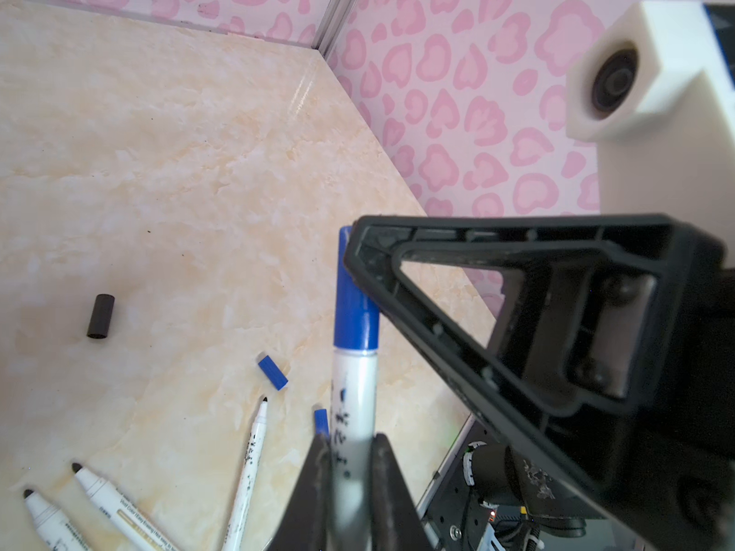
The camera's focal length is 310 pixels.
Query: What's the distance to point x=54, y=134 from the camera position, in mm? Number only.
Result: 293
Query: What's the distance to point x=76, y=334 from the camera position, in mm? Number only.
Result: 241
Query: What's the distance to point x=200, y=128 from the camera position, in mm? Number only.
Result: 401
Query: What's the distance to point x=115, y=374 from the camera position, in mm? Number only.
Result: 246
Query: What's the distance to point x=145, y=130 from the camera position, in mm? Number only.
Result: 354
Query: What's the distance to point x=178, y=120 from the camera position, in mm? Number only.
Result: 386
